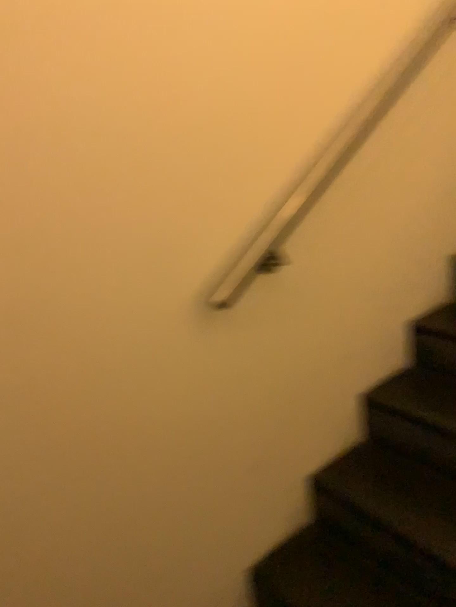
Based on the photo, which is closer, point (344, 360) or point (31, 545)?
point (31, 545)

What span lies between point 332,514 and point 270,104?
1.16 m

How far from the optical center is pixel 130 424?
1.13 metres

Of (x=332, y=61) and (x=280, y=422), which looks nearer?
(x=332, y=61)

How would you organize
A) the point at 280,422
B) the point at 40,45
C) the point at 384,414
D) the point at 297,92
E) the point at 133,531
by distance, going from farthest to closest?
1. the point at 384,414
2. the point at 280,422
3. the point at 297,92
4. the point at 133,531
5. the point at 40,45

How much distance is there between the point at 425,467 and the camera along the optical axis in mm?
1501

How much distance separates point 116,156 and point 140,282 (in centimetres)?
26

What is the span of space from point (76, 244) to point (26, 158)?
18 centimetres

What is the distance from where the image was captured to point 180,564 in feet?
4.29

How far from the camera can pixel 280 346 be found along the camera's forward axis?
4.58ft

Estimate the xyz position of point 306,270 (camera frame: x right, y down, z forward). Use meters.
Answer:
(0.22, -0.07, 1.41)

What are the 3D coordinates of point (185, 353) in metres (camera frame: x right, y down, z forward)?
(-0.10, 0.13, 1.20)

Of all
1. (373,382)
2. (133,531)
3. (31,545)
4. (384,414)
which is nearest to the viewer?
(31,545)

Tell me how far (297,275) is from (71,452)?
73 cm

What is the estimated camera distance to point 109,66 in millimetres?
960

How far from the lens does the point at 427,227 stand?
1791 millimetres

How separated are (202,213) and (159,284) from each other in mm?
192

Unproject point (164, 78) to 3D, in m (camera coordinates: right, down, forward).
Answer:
(-0.13, -0.45, 1.04)

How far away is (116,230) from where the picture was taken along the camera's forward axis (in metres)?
1.03

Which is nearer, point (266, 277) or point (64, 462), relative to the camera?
point (64, 462)

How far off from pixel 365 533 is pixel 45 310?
3.51 feet

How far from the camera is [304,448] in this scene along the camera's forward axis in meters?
1.54

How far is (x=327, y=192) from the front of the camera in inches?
56.6
